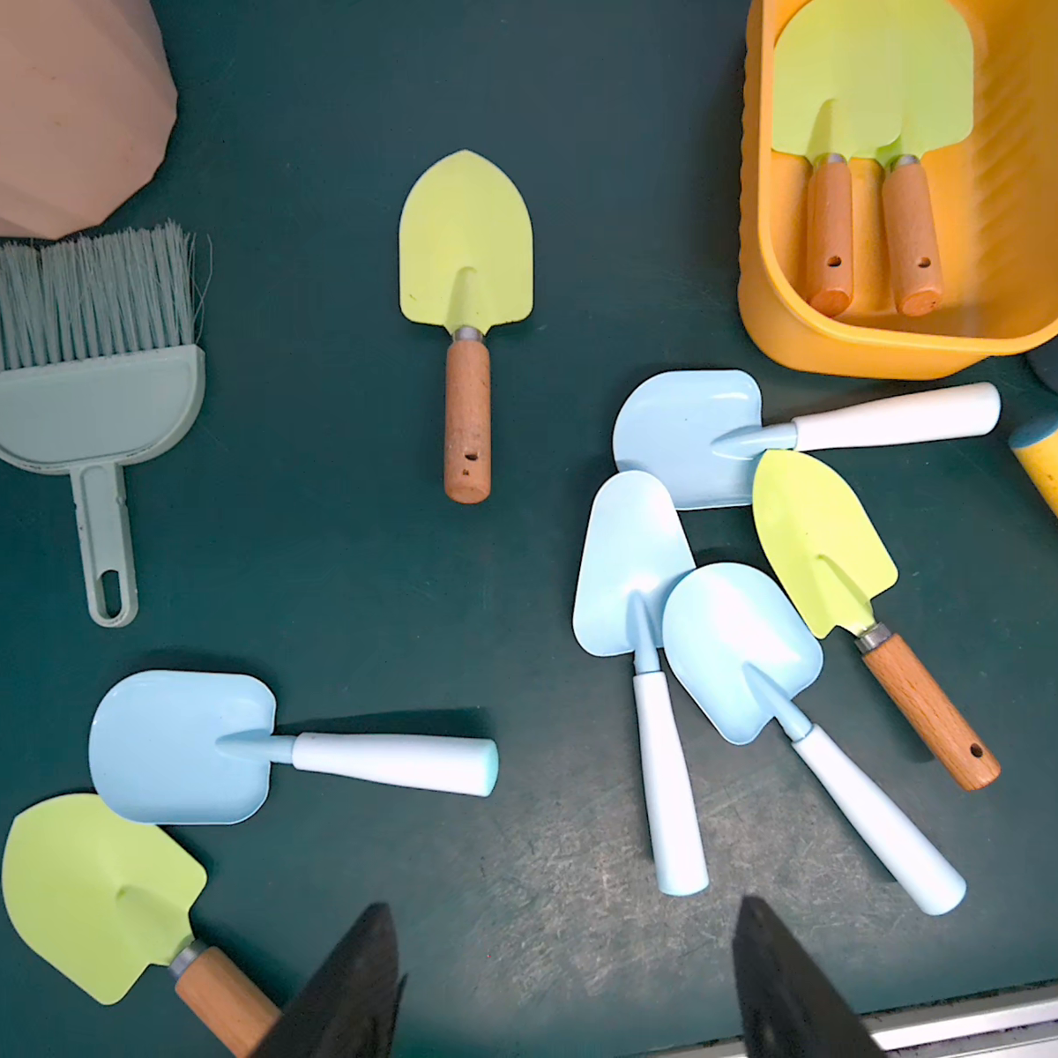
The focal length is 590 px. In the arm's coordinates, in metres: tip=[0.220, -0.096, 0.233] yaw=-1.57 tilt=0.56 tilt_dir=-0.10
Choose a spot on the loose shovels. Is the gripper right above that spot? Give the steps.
Loose shovels: pixel (736, 641)
Spot straight below the gripper: (542, 698)
Gap right in the image ≈ 0.102 m
Gap up in the image ≈ 0.028 m
Image right, in the arm's axes = (cos(yaw), sin(yaw)) = (cos(-1.57), sin(-1.57)) = (0.001, -1.000)
Image up, in the arm's axes = (-sin(yaw), cos(yaw)) = (1.000, 0.001)
Move = gap right · image right + gap up · image up = 0.102 · (0.001, -1.000) + 0.028 · (1.000, 0.001) = (0.028, -0.102) m
Goal = tip + move = (0.220, -0.096) + (0.028, -0.102) = (0.248, -0.198) m
Distance to move = √(0.028² + (-0.102)²) = 0.106 m
Lined up (within 0.02 m)? 0.106 ≥ 0.02, so no
